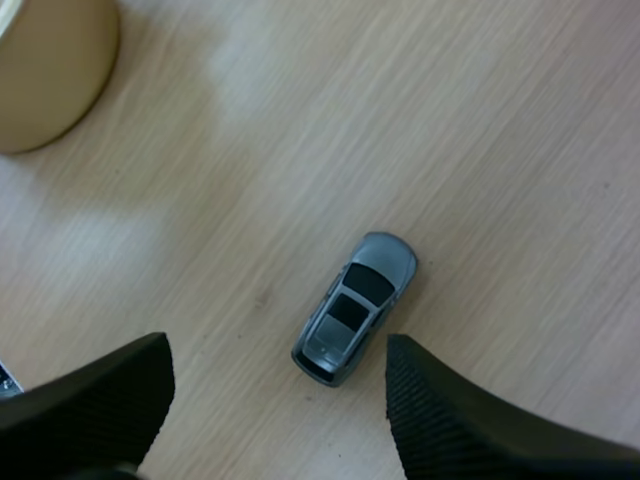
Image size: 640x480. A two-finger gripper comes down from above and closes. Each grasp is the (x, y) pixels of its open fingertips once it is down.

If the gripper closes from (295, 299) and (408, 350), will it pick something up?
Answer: Yes

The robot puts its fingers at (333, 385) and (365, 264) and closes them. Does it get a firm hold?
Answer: No

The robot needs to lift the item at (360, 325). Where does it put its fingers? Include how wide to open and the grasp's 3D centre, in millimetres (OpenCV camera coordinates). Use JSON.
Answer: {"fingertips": [[312, 278], [407, 340]], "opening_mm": 49, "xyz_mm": [15, 28, 167]}

